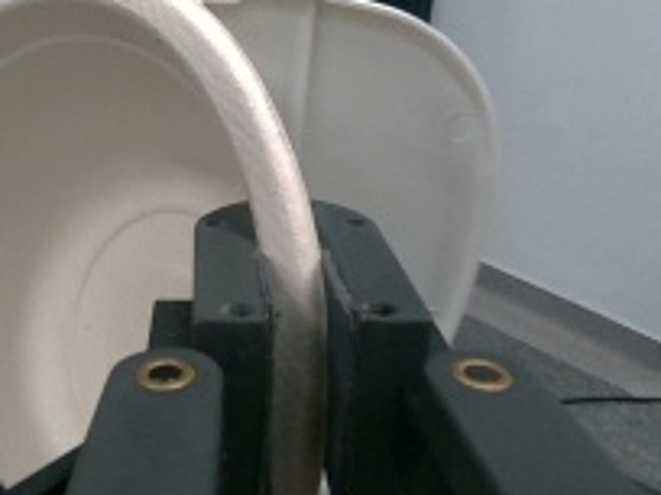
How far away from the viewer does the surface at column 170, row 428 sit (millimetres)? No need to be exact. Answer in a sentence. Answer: The estimated depth of the surface at column 170, row 428 from the camera is 62 millimeters.
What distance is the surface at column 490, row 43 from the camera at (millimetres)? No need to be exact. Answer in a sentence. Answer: The image puts the surface at column 490, row 43 at a depth of 1672 millimeters.
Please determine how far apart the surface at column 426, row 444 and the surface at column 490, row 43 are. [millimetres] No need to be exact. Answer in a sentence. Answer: The direct distance between the surface at column 426, row 444 and the surface at column 490, row 43 works out to 1708 millimeters.
